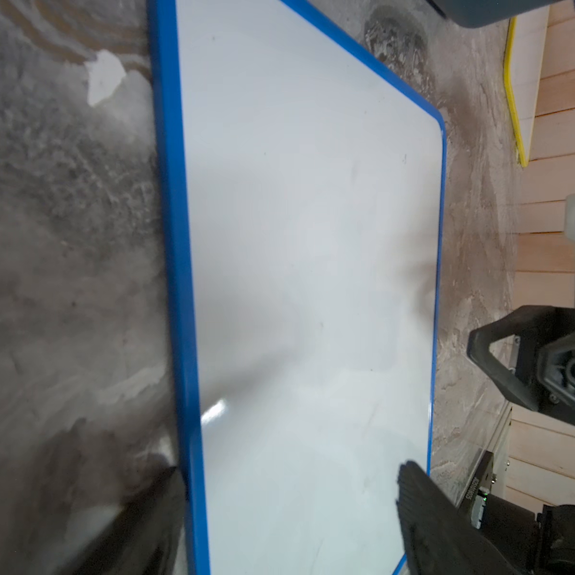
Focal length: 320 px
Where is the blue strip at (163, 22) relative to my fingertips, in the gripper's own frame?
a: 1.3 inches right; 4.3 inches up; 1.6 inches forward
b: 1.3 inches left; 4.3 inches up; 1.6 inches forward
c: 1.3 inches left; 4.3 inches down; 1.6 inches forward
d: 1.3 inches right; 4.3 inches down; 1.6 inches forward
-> b: 1.3 inches left; 4.3 inches up; 1.6 inches forward
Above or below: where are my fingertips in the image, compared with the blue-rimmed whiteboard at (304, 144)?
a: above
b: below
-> b: below
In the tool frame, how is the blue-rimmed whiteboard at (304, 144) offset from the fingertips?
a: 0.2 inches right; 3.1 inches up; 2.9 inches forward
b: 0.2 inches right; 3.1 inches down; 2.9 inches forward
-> a: 0.2 inches right; 3.1 inches up; 2.9 inches forward
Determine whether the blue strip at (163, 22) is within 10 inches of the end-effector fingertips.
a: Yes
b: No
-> a: Yes
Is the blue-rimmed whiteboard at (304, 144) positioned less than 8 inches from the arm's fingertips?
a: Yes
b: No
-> a: Yes
